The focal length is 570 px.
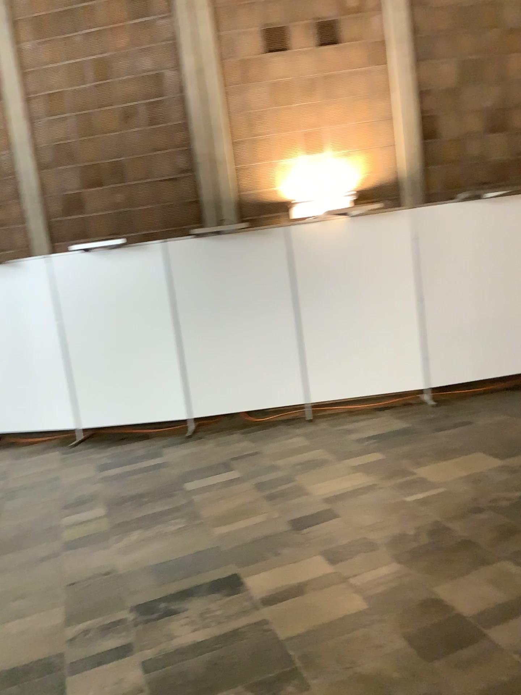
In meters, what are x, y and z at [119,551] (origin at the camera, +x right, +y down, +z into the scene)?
(-0.86, 1.30, 3.54)

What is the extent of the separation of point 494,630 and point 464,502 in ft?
3.97

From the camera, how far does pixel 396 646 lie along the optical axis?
7.83ft

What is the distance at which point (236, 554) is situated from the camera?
130 inches

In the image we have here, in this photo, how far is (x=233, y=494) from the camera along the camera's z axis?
420 cm

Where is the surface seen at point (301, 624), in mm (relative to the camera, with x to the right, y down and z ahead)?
(191, 1296, 2611)

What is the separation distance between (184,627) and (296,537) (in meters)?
0.92

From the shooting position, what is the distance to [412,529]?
330 centimetres

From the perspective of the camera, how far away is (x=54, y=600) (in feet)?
10.2

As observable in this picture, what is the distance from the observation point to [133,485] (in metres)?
4.62

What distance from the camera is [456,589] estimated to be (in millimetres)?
2703

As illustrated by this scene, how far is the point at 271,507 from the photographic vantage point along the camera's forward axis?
3873mm

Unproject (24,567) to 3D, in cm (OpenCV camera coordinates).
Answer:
(-143, 139, 350)

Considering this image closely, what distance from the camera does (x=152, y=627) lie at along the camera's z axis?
107 inches
